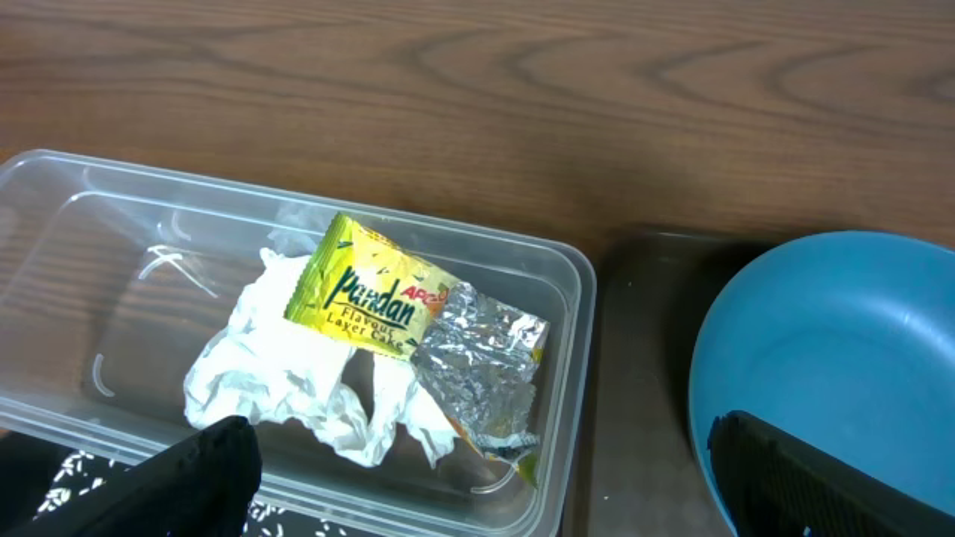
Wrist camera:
### How far ahead, along the approach direction, is the white napkin at (263,378) from the gripper fingers (cm)? Return JSON.
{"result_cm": 13.4}

### Along the tool's pointing axis, how far past the tip is the yellow-green snack packet (cm)? Return JSON.
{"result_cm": 13.9}

### Would you say the white napkin at (263,378) is left or right of the gripper? Return JSON.
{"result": "left"}

### Is the yellow-green snack packet positioned to the left or right of the gripper in this frame? Return JSON.
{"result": "left"}

